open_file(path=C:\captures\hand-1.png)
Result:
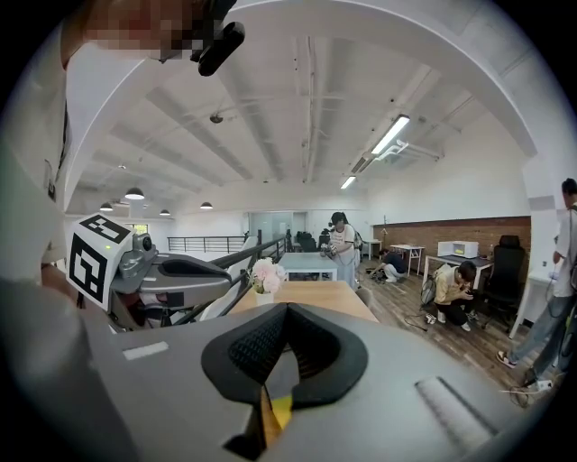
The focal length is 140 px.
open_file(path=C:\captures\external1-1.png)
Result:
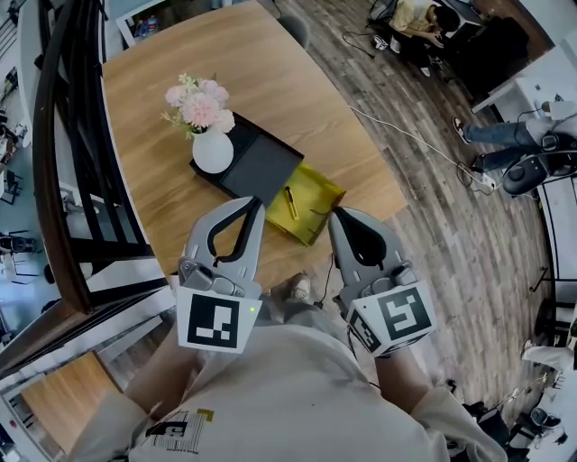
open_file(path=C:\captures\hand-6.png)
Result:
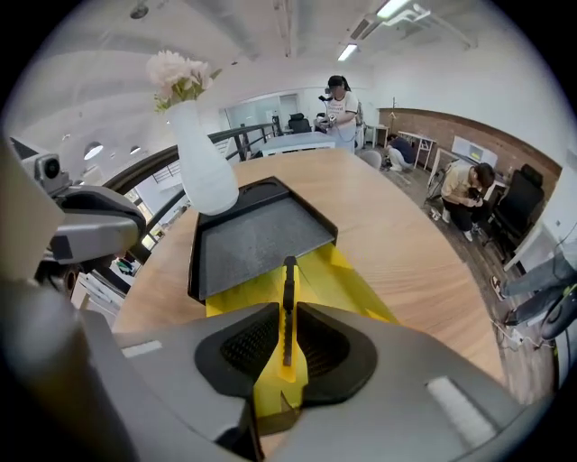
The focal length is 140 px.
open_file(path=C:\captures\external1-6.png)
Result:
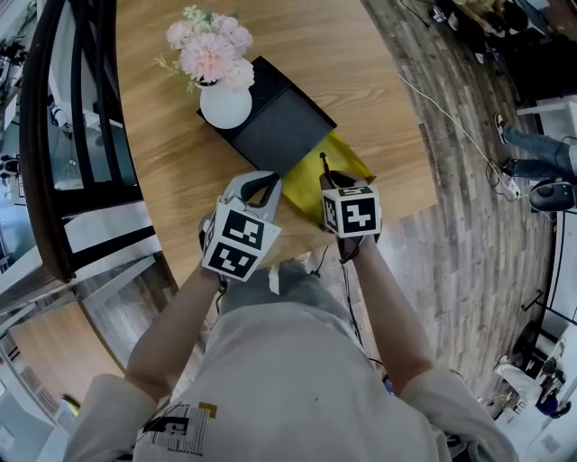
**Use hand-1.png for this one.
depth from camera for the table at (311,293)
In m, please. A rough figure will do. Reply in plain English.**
Around 0.9m.

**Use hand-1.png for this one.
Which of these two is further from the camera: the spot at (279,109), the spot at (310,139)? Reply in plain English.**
The spot at (310,139) is more distant.

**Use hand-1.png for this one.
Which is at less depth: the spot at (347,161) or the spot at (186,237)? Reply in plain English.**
The spot at (347,161) is closest.

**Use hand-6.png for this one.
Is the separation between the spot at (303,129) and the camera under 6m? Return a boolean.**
True

